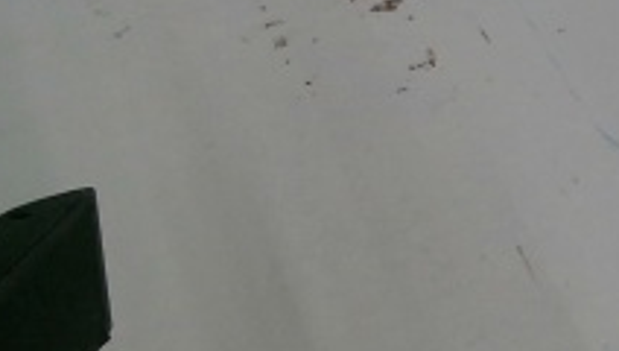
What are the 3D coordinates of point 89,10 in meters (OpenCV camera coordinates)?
(-0.094, -0.071, 0.278)

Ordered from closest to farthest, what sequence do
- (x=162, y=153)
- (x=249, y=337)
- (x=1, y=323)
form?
(x=1, y=323), (x=249, y=337), (x=162, y=153)

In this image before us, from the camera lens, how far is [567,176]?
0.272 meters

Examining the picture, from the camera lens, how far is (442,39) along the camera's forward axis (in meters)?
0.290

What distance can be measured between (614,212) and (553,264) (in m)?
0.039

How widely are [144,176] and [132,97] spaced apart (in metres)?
0.035

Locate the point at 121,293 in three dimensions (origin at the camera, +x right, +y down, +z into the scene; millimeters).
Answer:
(-69, 44, 239)

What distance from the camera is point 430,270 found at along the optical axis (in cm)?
25.2

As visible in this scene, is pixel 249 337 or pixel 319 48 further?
pixel 319 48

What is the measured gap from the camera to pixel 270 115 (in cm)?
26.9

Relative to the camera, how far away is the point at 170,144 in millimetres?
261

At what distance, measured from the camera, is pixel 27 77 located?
0.869 feet

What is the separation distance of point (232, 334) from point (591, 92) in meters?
0.194

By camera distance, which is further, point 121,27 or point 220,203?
point 121,27

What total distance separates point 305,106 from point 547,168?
0.358 feet

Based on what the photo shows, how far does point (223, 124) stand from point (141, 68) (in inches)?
1.67

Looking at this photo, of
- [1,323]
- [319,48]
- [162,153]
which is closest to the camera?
[1,323]

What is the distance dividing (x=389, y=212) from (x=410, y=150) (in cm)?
2.9

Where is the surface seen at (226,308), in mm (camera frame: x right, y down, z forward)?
(-31, 50, 241)

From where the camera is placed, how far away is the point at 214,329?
238 mm

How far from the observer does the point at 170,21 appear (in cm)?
27.9

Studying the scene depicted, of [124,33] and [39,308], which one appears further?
[124,33]

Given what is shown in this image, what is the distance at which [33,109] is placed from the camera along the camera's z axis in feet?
0.855
